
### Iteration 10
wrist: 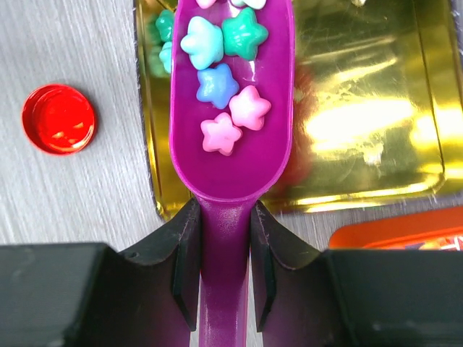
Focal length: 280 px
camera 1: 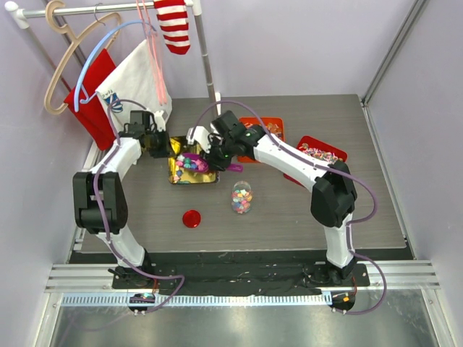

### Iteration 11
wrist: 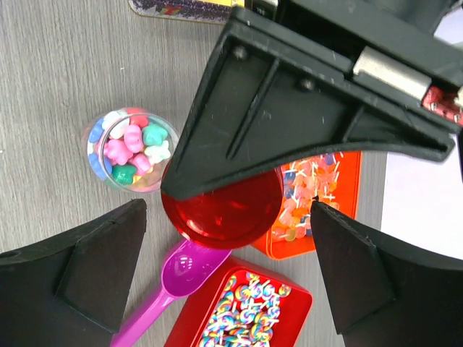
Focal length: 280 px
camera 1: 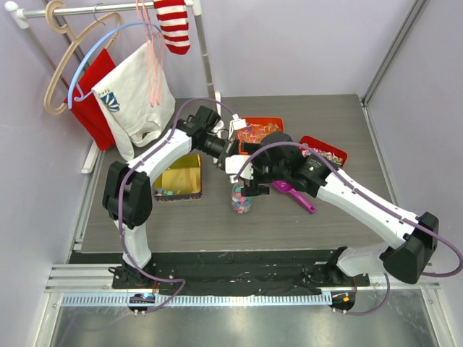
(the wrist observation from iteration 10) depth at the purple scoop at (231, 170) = 13.3 cm
